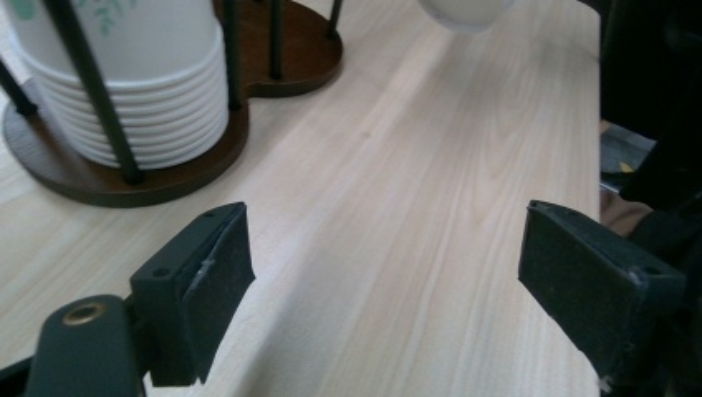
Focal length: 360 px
What depth does the camera see pixel (x=401, y=146) at, in cm? Digits only. -> 22.0
How far does pixel (x=492, y=50) lie from the point of view of this shot, in cm? Digits only. -> 31.9
farther from camera: pixel (x=259, y=194) than pixel (x=654, y=171)? Yes or no? -> No.
If you stretched a string from pixel (x=376, y=248) straight to pixel (x=654, y=171), how long would it be, in cm? Digits only. -> 40.9
Depth estimate for pixel (x=376, y=248), please. Use cm. Digits only. -> 17.4
How far off is pixel (x=196, y=207) from whoever took this picture, in cm? Digits only. -> 16.6
pixel (x=507, y=373) further than 30 centimeters from cam
Yes or no? -> No.
What's the straight distance from pixel (x=492, y=50) over to pixel (x=259, y=194), in cm? Digits only. -> 25.8
